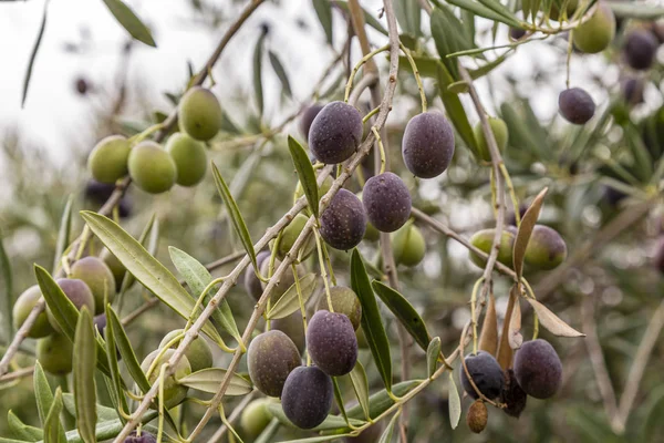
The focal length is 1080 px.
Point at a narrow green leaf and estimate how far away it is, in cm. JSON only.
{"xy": [371, 319], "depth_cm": 34.1}
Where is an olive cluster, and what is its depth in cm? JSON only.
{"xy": [159, 157], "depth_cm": 44.8}
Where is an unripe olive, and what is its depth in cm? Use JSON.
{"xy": [95, 279], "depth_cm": 40.2}
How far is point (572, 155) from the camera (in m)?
0.594
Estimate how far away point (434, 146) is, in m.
0.333
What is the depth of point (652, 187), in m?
0.567
